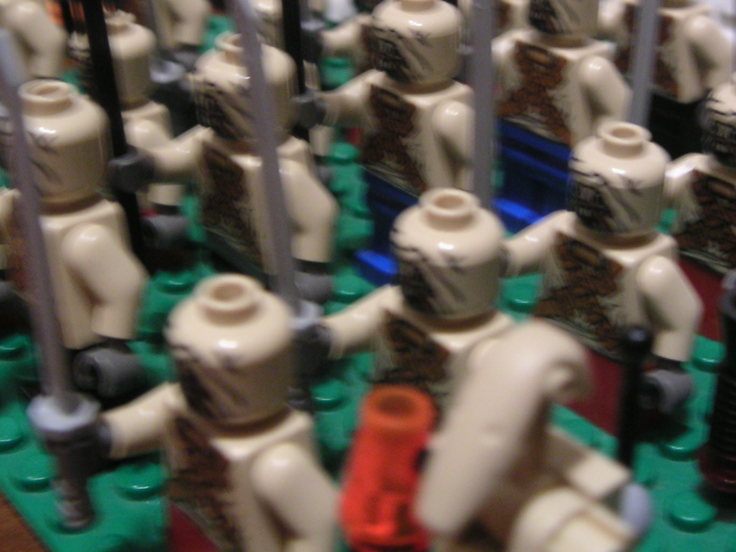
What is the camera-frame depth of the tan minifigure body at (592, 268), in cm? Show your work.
Edges: (643, 126), (645, 407)
Actual size across the view ≈ 3.0 cm
Apparent size = √((645 − 643)² + (407 − 126)²) = 281 px
Focal length ≈ 1220 px
Distance = focal length × actual size / apparent size = 1220 × 3.0 / 281 = 13.0 cm
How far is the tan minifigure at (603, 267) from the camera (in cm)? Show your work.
Edges: (599, 125), (667, 415)
Actual size across the view ≈ 3.2 cm
Apparent size = √((667 − 599)² + (415 − 125)²) = 298 px
Distance = focal length × actual size / apparent size = 1220 × 3.2 / 298 = 13.1 cm
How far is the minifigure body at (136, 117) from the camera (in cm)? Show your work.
Edges: (106, 20), (183, 189)
Actual size across the view ≈ 2.4 cm
Apparent size = √((183 − 106)² + (189 − 20)²) = 186 px
Distance = focal length × actual size / apparent size = 1220 × 2.4 / 186 = 15.7 cm
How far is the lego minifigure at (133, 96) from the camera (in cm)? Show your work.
Edges: (106, 22), (183, 191)
Actual size across the view ≈ 2.4 cm
Apparent size = √((183 − 106)² + (191 − 22)²) = 186 px
Distance = focal length × actual size / apparent size = 1220 × 2.4 / 186 = 15.7 cm
